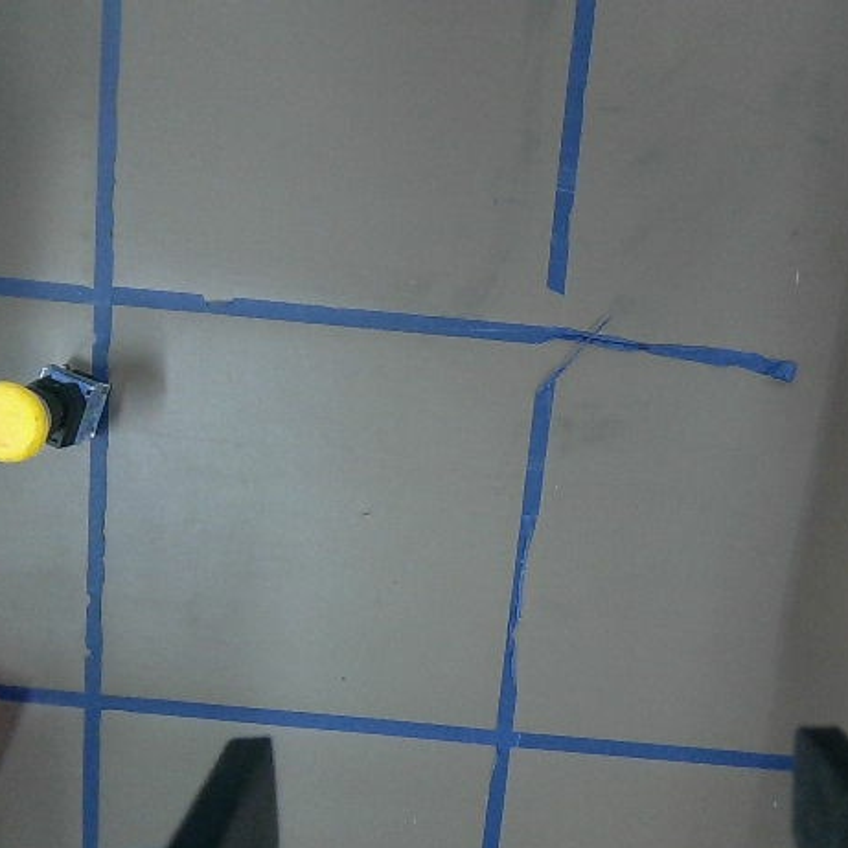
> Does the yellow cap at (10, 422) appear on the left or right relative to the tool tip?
left
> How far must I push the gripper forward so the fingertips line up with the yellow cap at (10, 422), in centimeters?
23.8
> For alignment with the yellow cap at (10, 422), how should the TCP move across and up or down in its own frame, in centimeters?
22.5 to the left, 4.3 up
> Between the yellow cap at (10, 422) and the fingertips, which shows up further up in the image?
the yellow cap at (10, 422)
